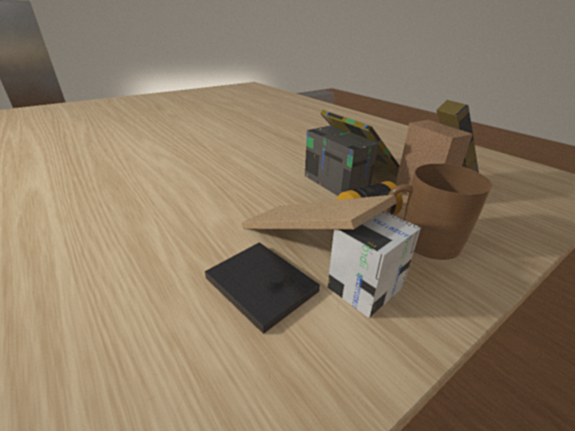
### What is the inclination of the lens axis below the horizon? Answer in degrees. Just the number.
32

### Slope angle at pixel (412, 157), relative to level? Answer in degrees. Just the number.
90

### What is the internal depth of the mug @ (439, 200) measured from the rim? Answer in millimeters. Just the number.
105

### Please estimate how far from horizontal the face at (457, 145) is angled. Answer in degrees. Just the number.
90

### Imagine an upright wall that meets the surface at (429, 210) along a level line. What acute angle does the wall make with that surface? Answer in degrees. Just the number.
1

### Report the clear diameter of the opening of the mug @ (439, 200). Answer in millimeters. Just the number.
96

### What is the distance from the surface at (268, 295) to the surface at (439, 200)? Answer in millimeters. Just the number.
253

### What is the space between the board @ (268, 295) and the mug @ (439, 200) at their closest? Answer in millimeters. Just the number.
157

